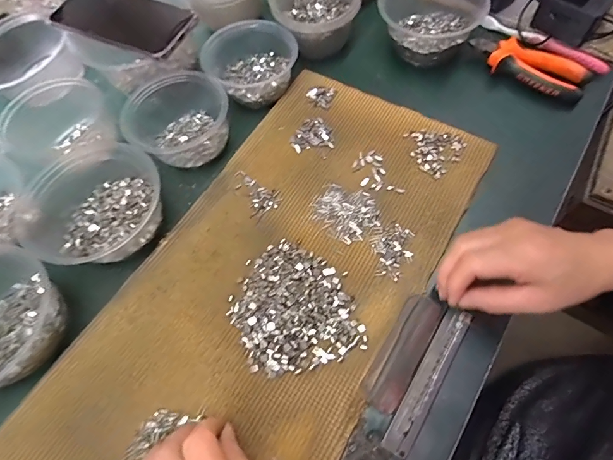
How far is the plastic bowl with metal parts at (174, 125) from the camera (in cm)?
42.2
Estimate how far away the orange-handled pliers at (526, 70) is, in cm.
47.1
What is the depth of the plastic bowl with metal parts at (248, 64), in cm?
46.2
